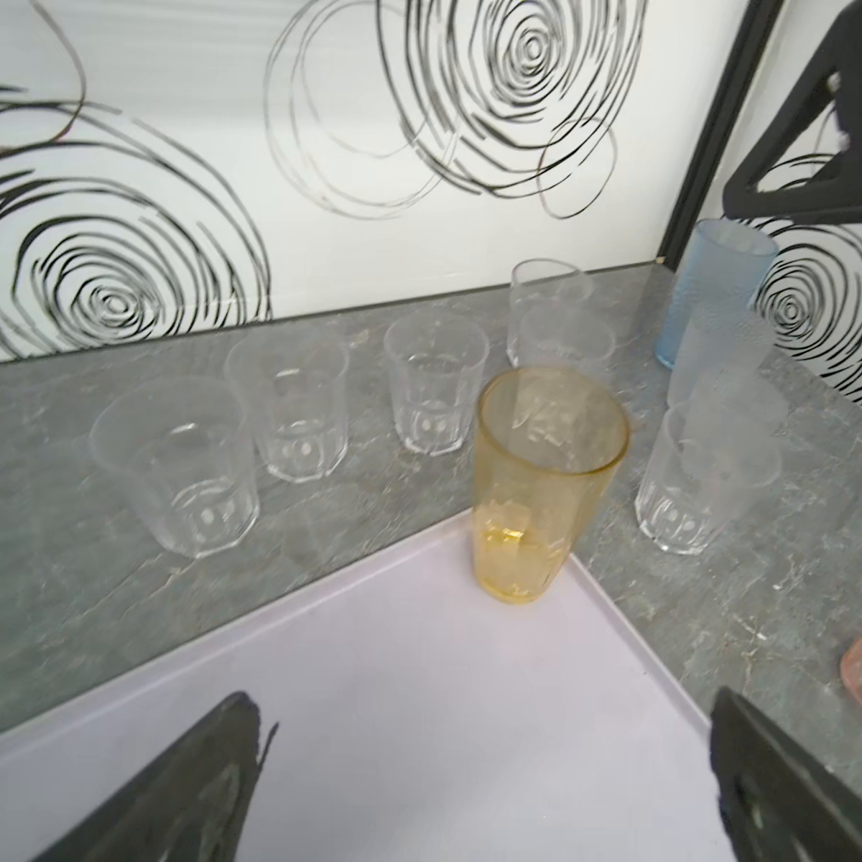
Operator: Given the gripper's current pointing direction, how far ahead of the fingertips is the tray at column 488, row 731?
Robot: 11.8 cm.
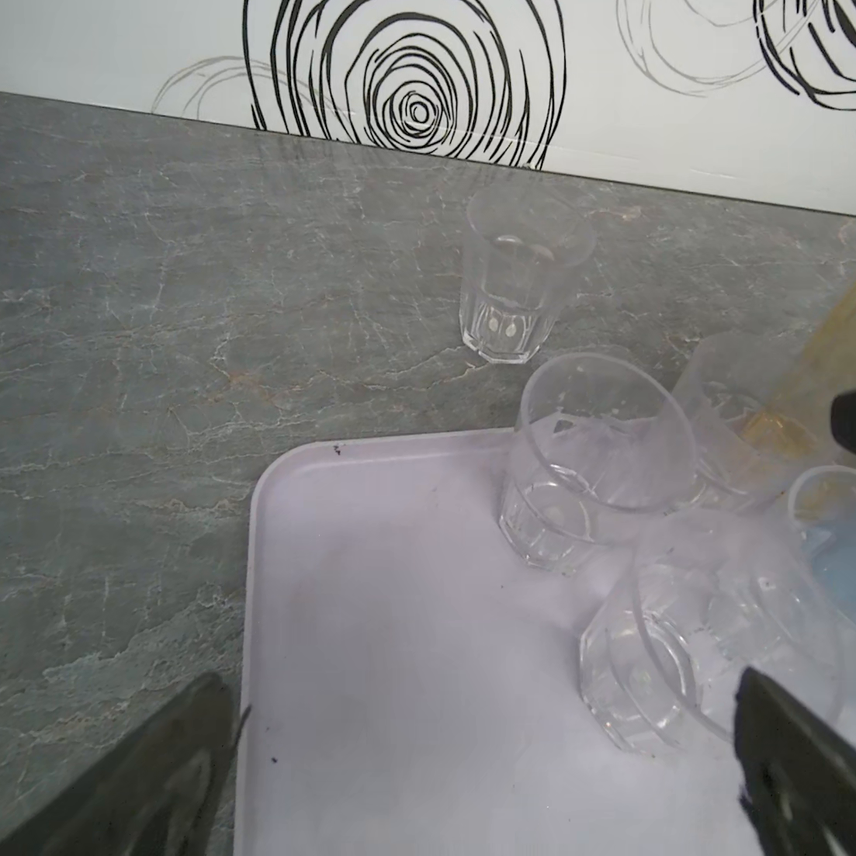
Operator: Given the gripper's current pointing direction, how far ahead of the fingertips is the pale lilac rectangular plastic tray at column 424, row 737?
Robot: 8.2 cm.
